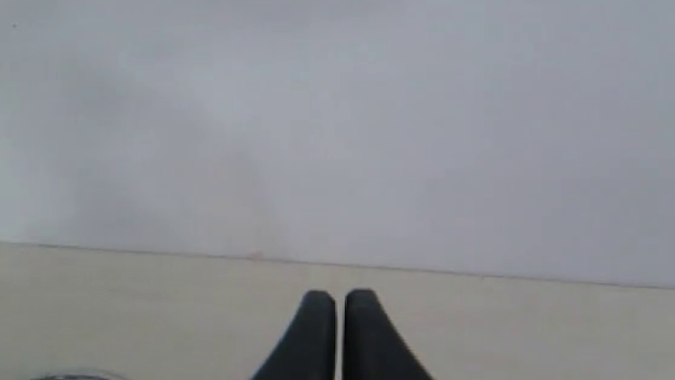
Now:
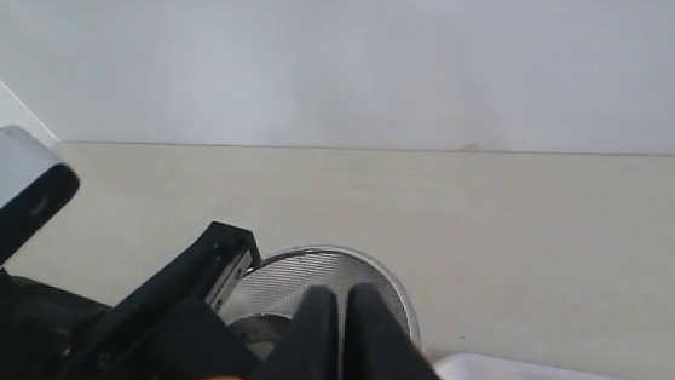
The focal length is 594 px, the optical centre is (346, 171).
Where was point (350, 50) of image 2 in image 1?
[134, 152]
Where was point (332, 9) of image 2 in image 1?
[115, 110]
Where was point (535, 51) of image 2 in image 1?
[314, 171]
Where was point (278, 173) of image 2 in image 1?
[44, 277]
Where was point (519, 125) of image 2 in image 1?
[301, 237]
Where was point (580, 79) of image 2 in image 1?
[353, 199]
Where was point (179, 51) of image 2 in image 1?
out of view
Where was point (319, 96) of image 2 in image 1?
[98, 195]
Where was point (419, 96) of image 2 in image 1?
[205, 203]
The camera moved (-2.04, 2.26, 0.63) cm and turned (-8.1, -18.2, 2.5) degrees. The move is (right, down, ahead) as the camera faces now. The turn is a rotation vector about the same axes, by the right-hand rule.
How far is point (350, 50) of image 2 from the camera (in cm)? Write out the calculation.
Same point in image 1: (134, 152)
Lens distortion: small
Without the rotation = (134, 152) rotated by (8.1, 18.2, -2.5) degrees = (327, 75)
Disparity in y = 75 − 50 = 25 px
Pixels from centre = 75 − 171 = -96 px
Depth = (focal length × move down − pixels from centre × move ahead) ÷ disparity = (594 × 2.26 − (-96) × 0.63) ÷ 25 = (1342.44 − (-60.48)) ÷ 25 = 1402.92 ÷ 25 = 56.1 cm
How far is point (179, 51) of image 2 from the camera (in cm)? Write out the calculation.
Same point in image 1: out of view, so can't triangulate
Depth by eye ≈ 70.0 cm
